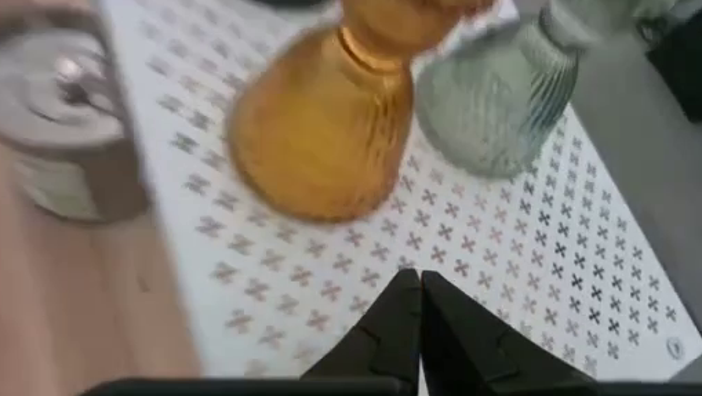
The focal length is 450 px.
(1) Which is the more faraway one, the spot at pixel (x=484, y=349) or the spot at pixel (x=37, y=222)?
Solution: spot at pixel (x=37, y=222)
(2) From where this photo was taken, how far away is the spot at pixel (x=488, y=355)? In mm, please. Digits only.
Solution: 63
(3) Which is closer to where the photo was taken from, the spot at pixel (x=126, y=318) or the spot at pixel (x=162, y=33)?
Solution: spot at pixel (x=162, y=33)
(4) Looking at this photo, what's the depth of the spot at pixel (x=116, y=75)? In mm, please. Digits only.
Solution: 166
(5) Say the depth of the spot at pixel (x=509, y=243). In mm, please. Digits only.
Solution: 191
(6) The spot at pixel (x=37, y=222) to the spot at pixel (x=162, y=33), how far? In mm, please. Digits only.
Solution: 152
